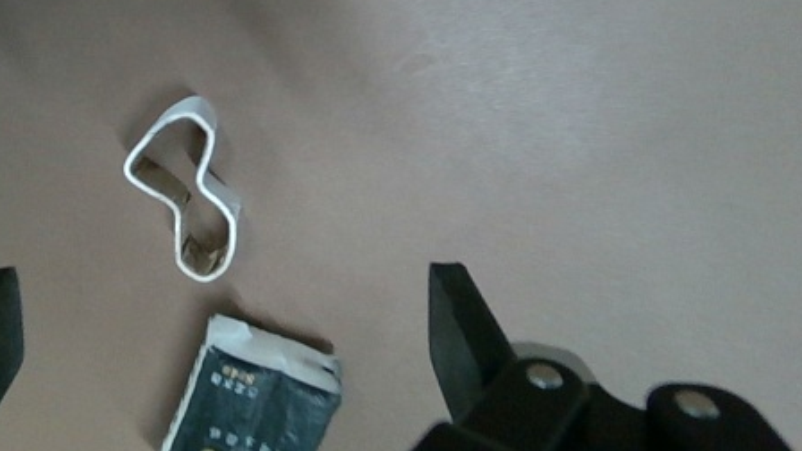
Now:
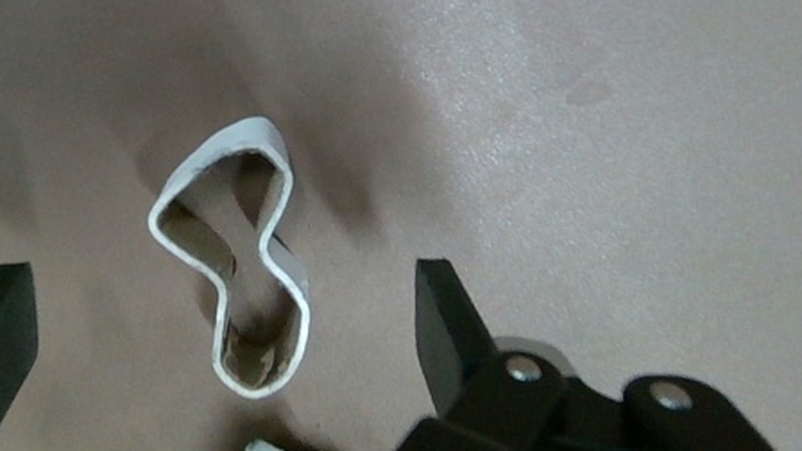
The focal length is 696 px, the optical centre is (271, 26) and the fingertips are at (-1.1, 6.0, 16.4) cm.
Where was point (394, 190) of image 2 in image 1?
[294, 136]
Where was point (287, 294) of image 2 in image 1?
[219, 211]
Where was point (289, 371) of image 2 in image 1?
[226, 261]
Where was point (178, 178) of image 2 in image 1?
[144, 139]
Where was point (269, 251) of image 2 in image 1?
[204, 183]
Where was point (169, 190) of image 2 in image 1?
[137, 147]
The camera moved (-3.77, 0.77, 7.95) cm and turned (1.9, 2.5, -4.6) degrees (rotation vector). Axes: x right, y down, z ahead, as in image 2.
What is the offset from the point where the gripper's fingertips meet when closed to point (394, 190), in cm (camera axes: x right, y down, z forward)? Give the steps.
Match in image 1: (294, 136)
Lens distortion: small
Without the rotation = (294, 136) rotated by (-1.9, -2.5, 4.6) degrees = (254, 160)
Parallax in x = 254 − 394 = -140 px
Pixels from centre = 254 − 271 = -17 px
Depth = (focal length × move right − pixels from centre × move ahead) ÷ parallax = (696 × (-3.77) − (-17) × 7.95) ÷ (-140) = (-2623.92 − (-135.15)) ÷ (-140) = -2488.77 ÷ (-140) = 17.8 cm
Right of the camera = (x − centre x) × depth ÷ focal length = (394 − 271) × 17.8 ÷ 696 = 3.1 cm
Down from the camera = (y − centre y) × depth ÷ focal length = (190 − 26) × 17.8 ÷ 696 = 4.2 cm
From the fingertips = (right, down, depth) − fingertips = (3.1, 4.2, 17.8) − (-1.1, 6.0, 16.4) = (4.2, -1.8, 1.4) cm
Would closing now pinch that exact spot? maybe
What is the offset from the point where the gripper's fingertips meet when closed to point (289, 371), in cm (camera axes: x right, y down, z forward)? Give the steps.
Match in image 1: (226, 261)
Lens distortion: small
Without the rotation = (226, 261) rotated by (-1.9, -2.5, 4.6) degrees = (175, 282)
Parallax in x = 175 − 289 = -114 px
Pixels from centre = 175 − 271 = -96 px
Depth = (focal length × move right − pixels from centre × move ahead) ÷ parallax = (696 × (-3.77) − (-96) × 7.95) ÷ (-114) = (-2623.92 − (-763.2)) ÷ (-114) = -1860.72 ÷ (-114) = 16.3 cm
Right of the camera = (x − centre x) × depth ÷ focal length = (289 − 271) × 16.3 ÷ 696 = 0.4 cm
Down from the camera = (y − centre y) × depth ÷ focal length = (371 − 26) × 16.3 ÷ 696 = 8.1 cm
From the fingertips = (right, down, depth) − fingertips = (0.4, 8.1, 16.3) − (-1.1, 6.0, 16.4) = (1.5, 2.1, -0.1) cm
Would closing now pinch that exact spot? no
